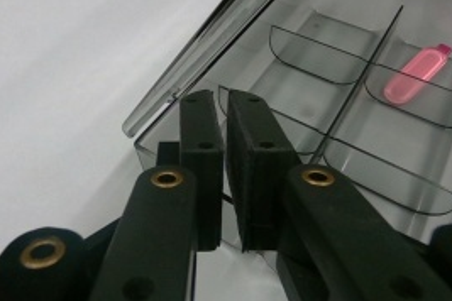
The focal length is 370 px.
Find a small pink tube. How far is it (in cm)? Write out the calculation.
Location: (427, 63)
Edge pixels: (407, 62), (427, 81)
Span in pixels = √((427 - 407)² + (81 - 62)²) = 28 px
Real span ≈ 1.5 cm
Distance from the camera = focal length × real span / span in pixels = 370 × 1.5 / 28 = 19.8 cm
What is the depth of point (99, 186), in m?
0.19
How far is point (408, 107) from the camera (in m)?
0.21
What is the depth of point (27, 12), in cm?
28.5
